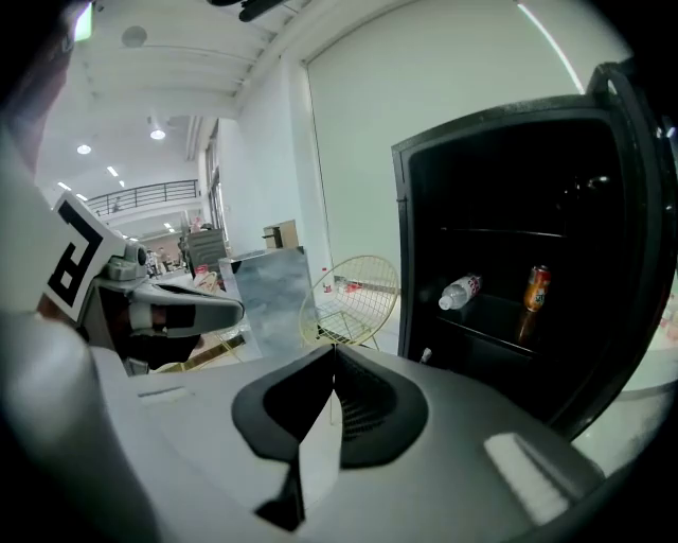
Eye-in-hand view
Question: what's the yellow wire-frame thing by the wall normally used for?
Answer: sitting on

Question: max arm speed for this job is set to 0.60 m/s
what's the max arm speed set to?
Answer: 0.60 m/s

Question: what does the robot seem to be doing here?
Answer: it seems to be working at a dark cabinet with drinks on its shelf.

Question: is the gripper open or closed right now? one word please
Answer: closed

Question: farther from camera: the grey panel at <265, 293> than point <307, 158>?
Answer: no

